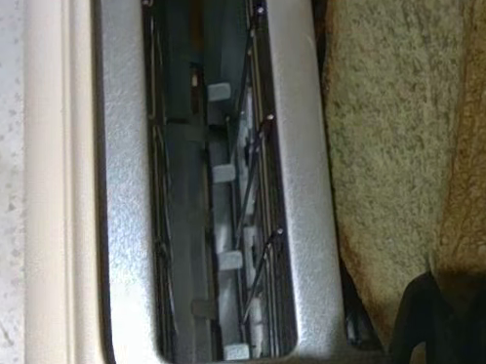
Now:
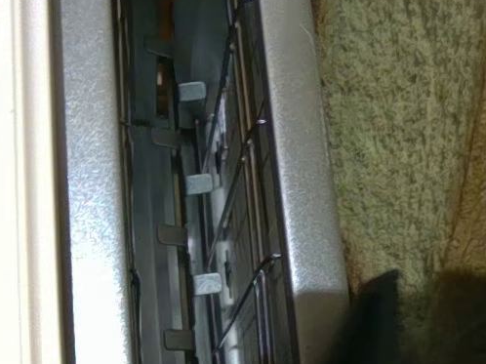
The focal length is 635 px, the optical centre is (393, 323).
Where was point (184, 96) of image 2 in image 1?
[212, 96]
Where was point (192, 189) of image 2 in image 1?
[218, 178]
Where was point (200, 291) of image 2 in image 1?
[224, 267]
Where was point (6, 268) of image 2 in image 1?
[57, 237]
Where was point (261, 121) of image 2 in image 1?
[268, 117]
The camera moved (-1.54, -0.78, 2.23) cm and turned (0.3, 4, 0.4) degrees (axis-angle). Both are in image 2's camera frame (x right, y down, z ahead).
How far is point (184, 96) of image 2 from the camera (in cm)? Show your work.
Same point in image 1: (212, 96)
Lens distortion: small
With the camera's turn undone = (212, 96) rotated by (-0.3, -4, -0.4) degrees = (162, 96)
Disparity in x = 162 - 184 = -22 px
Pixels from centre = 162 - 393 = -231 px
Depth = (focal length · move right - pixels from centre · move ahead) / disparity = (635 · (-1.54) - (-231) · 2.23) / (-22) = (-977.9 - (-515.13)) / (-22) = -462.77 / (-22) = 21.0 cm
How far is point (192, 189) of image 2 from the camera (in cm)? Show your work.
Same point in image 1: (218, 178)
Lens distortion: small
With the camera's turn undone = (218, 178) rotated by (-0.3, -4, -0.4) degrees = (168, 180)
Disparity in x = 168 - 192 = -24 px
Pixels from centre = 168 - 393 = -225 px
Depth = (focal length · move right - pixels from centre · move ahead) / disparity = (635 · (-1.54) - (-225) · 2.23) / (-24) = (-977.9 - (-501.75)) / (-24) = -476.15 / (-24) = 19.8 cm
